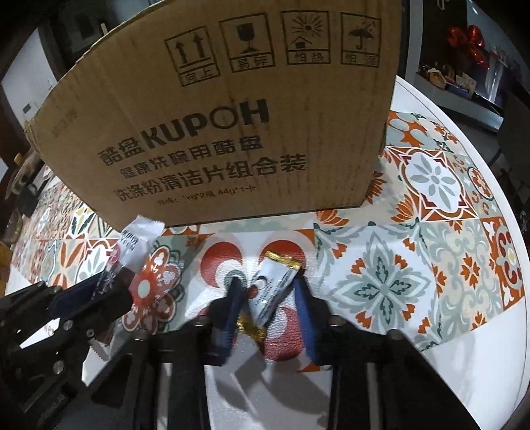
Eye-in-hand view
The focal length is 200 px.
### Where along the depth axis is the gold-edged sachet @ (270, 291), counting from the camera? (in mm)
about 126mm

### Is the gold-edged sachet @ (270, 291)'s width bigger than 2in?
no

